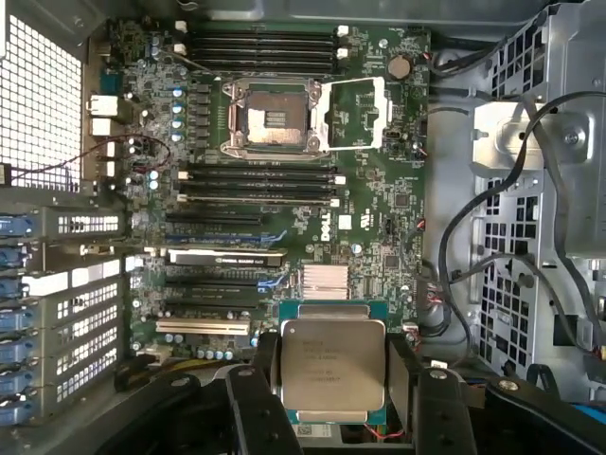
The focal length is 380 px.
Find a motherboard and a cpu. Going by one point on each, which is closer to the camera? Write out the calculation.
Motherboard: pixel (379, 238), depth ≈ 36.0 cm
Cpu: pixel (331, 364), depth ≈ 15.4 cm
Compare the depths: 15.4 < 36.0
Answer: cpu
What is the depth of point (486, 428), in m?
0.107
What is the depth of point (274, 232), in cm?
35.9
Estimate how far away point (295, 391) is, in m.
0.154
